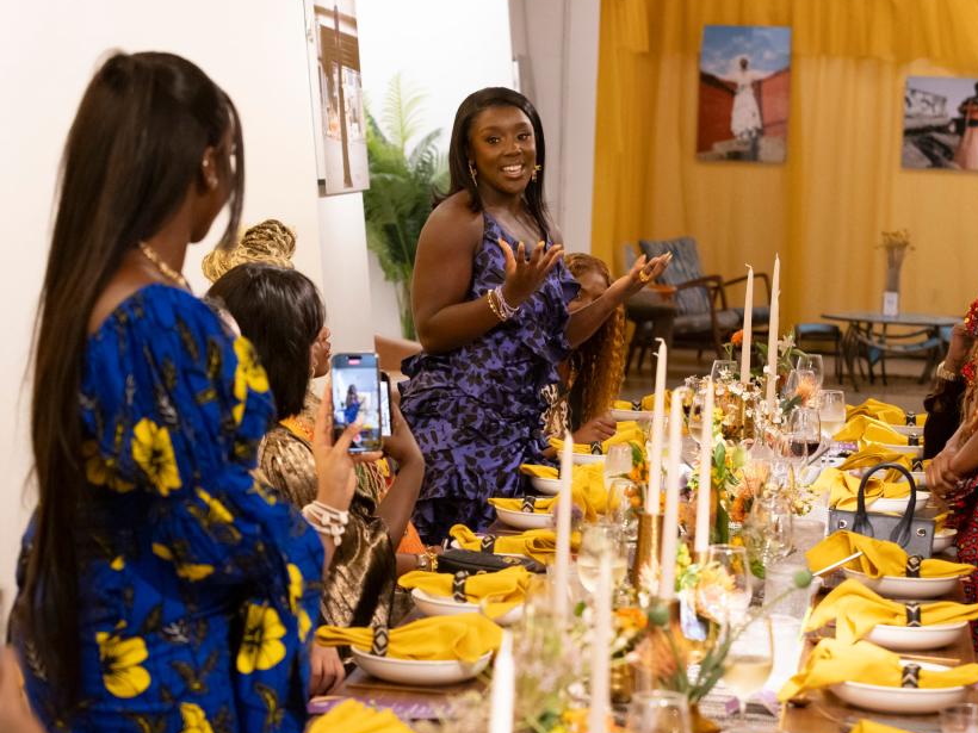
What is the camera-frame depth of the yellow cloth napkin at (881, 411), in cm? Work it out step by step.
Edges: (846, 408), (925, 416)
Physical size across the view ≈ 26.3 cm
Apparent size = √((925 − 846)² + (416 − 408)²) = 79 px
Focal length ≈ 1500 px
Depth = focal length × physical size / apparent size = 1500 × 26.3 / 79 = 499.4 cm
